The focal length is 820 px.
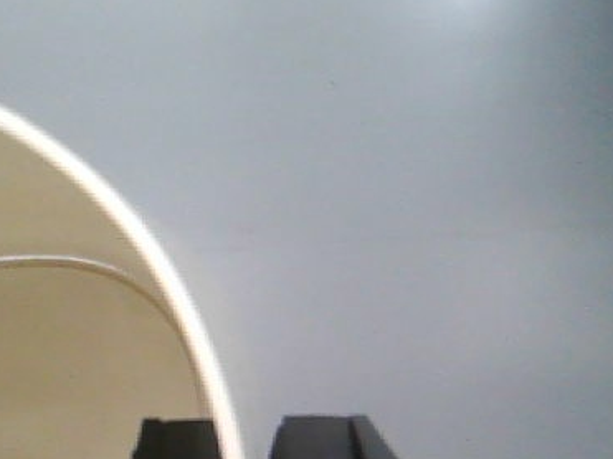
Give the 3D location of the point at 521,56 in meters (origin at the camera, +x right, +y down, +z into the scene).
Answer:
(0.415, -0.336, 1.640)

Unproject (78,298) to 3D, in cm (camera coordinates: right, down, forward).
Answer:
(-5.1, 1.5, 17.9)

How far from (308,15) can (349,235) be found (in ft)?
2.071

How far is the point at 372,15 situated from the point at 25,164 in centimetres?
170.8

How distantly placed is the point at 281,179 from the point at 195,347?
136.3 cm

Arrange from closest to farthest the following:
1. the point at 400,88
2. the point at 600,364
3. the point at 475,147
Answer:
the point at 600,364 → the point at 475,147 → the point at 400,88

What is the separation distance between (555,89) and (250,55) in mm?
615

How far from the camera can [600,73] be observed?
1583mm

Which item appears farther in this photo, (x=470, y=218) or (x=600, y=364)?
(x=470, y=218)

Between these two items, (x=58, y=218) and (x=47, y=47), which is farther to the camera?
(x=47, y=47)

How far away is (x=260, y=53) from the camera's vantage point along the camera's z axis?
174.0 centimetres

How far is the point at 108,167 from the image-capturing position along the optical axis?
1559 millimetres

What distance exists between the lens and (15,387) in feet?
0.582

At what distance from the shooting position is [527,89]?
158.0cm

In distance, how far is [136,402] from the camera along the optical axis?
17.8 cm

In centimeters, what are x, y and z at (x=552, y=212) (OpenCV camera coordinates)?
(40.4, -2.8, 138.6)

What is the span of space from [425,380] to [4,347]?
3.528 ft

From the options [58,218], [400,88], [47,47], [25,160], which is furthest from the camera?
[47,47]

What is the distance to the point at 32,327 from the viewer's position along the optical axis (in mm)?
179

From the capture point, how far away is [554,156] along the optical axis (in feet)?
4.813

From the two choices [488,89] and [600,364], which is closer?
[600,364]

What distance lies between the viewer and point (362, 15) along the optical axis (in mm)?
1784

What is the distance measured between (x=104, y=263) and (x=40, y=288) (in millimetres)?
16
